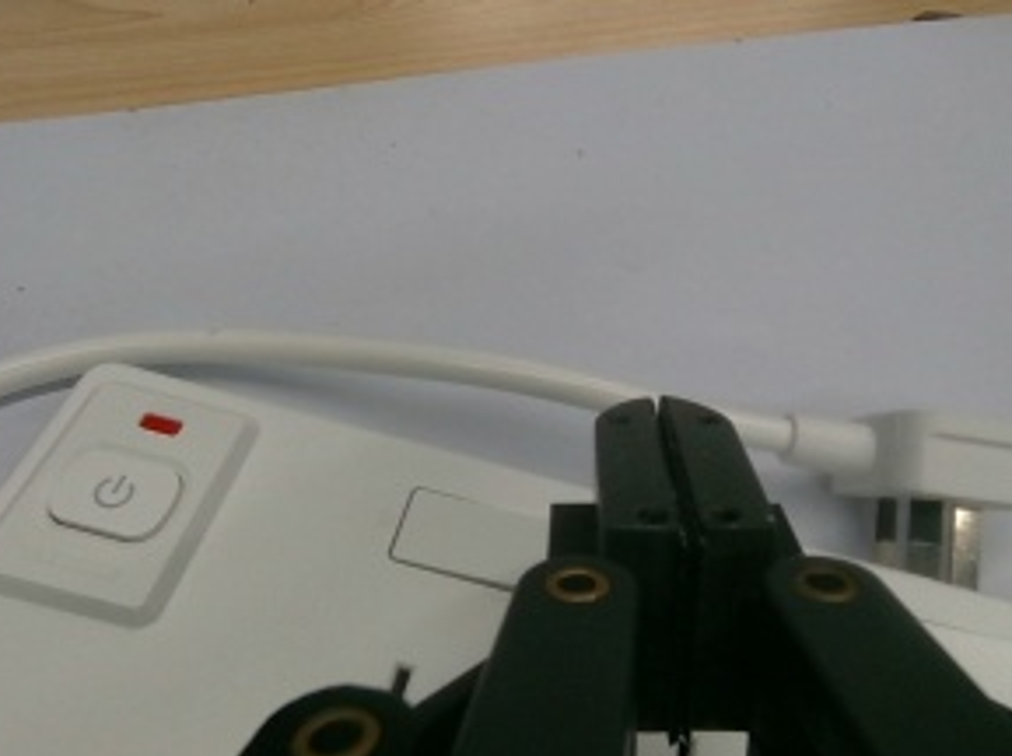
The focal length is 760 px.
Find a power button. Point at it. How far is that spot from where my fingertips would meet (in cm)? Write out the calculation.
Where the fingertips would meet: pixel (643, 470), depth ≈ 11.4 cm
Power button: pixel (117, 491), depth ≈ 11.9 cm
Forward = object depth − fingertip depth = 11.9 − 11.4 = 0.5 cm
Right of the fingertips ≈ -8.2 cm
Down from the fingertips ≈ 0.4 cm
Distance = √(forward² + right² + down²) = √(0.5² + (-8.2)² + 0.4²) = 8.2 cm
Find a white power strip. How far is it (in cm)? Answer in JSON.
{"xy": [229, 554], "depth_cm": 11.9}
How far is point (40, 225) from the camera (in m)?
0.179
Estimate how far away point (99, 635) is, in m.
0.109
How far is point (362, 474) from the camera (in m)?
0.130
